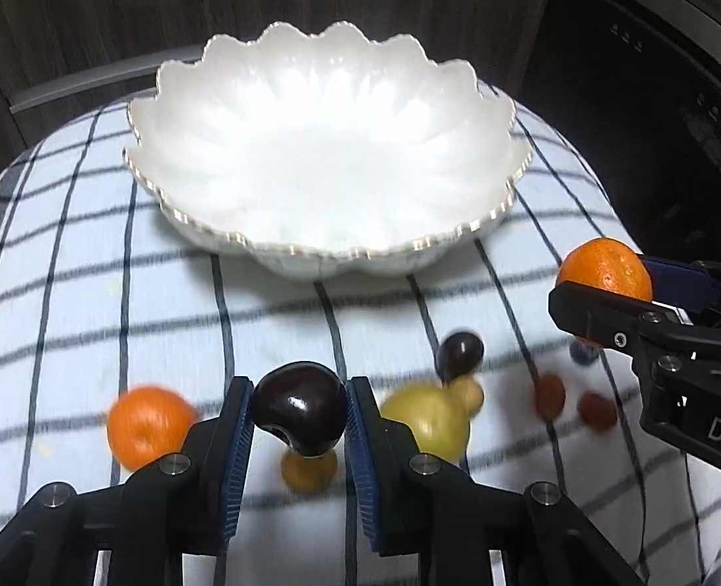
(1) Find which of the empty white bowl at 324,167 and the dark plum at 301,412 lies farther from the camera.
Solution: empty white bowl
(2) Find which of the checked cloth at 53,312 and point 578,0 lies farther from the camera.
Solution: point 578,0
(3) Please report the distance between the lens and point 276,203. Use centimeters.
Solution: 27.0
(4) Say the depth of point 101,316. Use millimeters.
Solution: 209
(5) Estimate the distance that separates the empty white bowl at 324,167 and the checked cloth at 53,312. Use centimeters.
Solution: 22.1
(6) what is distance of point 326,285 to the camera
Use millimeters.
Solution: 245
